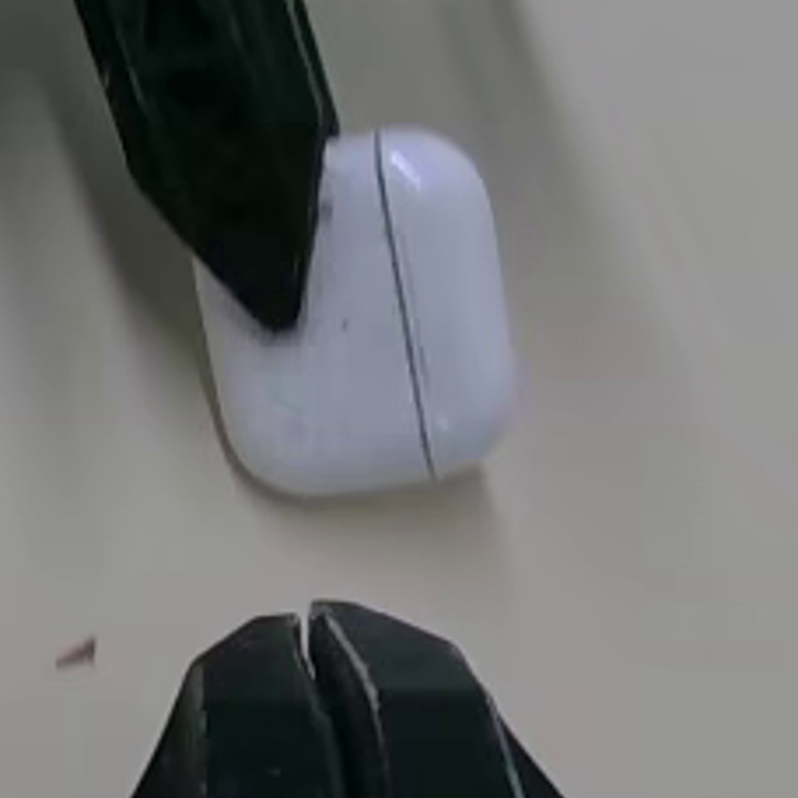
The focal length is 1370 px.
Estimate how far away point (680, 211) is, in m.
0.273
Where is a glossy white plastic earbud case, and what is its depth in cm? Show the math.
Location: (386, 390)
Edge pixels: (329, 146), (381, 488)
Apparent size = sqrt((381 - 329)**2 + (488 - 146)**2) = 346 px
Real size ~ 5.4 cm
Depth = focal length * real size / apparent size = 1370 * 5.4 / 346 = 21.4 cm
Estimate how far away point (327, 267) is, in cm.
21.2
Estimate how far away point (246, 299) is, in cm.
20.9
